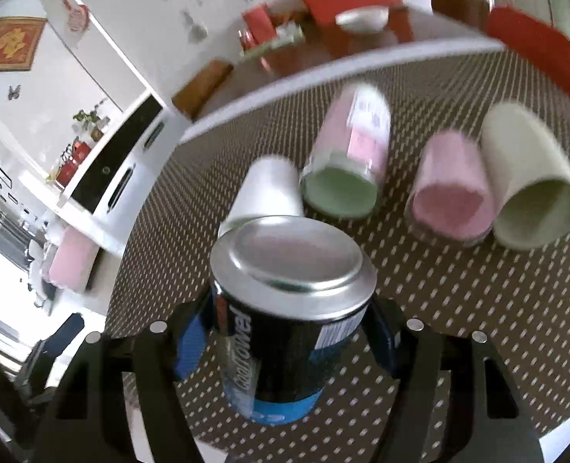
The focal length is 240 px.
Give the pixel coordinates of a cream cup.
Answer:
(526, 183)

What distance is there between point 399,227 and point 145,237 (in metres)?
0.390

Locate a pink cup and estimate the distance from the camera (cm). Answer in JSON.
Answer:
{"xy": [452, 187], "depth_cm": 11.6}

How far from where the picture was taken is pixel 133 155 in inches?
42.69

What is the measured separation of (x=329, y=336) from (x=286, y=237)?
0.142 ft

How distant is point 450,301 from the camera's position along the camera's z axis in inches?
5.46

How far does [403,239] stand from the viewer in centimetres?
18.2

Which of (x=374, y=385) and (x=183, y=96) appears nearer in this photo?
(x=374, y=385)

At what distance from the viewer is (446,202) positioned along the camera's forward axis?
153 mm

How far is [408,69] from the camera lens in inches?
11.81

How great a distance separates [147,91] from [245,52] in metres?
0.772

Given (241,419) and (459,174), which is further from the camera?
(241,419)

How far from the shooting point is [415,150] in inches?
8.55

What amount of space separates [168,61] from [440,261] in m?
1.578

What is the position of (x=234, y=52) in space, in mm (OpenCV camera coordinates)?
(-276, -963, 1013)

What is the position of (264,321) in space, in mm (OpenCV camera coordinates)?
(-7, 28, 71)

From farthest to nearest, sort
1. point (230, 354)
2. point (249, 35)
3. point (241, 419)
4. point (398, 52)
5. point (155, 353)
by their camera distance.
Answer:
point (249, 35)
point (398, 52)
point (241, 419)
point (230, 354)
point (155, 353)

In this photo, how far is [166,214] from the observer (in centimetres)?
37.9

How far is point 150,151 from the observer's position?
1197 millimetres

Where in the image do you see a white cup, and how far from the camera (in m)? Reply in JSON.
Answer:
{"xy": [267, 191], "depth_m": 0.193}
